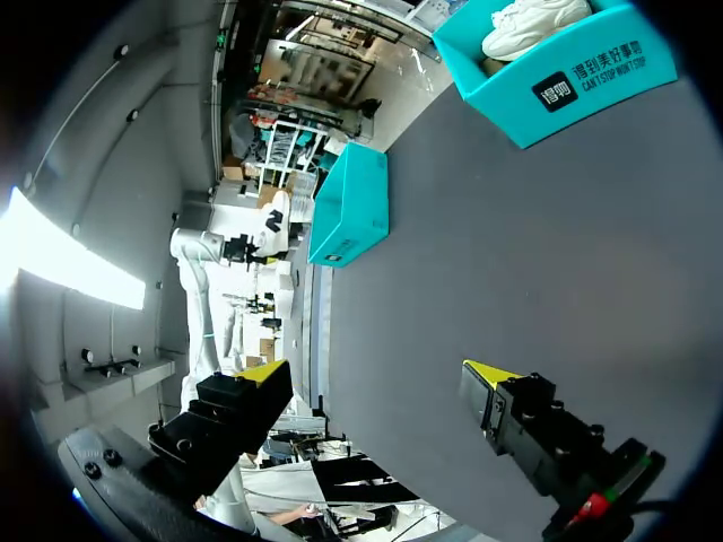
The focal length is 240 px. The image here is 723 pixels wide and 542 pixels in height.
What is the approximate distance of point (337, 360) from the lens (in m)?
0.89

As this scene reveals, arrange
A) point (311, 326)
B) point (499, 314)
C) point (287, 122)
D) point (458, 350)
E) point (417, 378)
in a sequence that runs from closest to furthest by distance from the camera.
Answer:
1. point (499, 314)
2. point (458, 350)
3. point (417, 378)
4. point (311, 326)
5. point (287, 122)

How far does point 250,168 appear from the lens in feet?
12.44

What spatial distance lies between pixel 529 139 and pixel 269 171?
189.61 inches

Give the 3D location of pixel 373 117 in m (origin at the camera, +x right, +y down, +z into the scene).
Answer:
(-0.060, -2.505, 3.100)

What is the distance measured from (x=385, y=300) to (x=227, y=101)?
11.768 feet

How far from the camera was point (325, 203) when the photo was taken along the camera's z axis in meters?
0.97

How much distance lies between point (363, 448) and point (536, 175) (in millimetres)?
833

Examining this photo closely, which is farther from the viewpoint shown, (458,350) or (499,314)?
(458,350)

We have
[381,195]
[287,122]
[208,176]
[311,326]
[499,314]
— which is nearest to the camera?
[499,314]

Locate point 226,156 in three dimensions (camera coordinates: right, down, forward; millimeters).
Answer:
(-3174, -2572, 3777)

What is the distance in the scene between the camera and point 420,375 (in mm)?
451

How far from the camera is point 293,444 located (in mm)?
1853

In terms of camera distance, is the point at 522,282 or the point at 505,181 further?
the point at 505,181

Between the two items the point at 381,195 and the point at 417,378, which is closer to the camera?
the point at 417,378

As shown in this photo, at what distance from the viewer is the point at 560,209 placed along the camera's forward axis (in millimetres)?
236

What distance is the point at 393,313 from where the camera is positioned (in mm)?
573

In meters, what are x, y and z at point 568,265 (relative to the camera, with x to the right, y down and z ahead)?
(0.238, -0.015, 0.225)

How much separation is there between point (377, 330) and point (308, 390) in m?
0.96

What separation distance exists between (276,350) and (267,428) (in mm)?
4662

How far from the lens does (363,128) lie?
293.3cm

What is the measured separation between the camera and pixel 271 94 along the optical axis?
230.6cm

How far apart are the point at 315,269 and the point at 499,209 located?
1.27 m
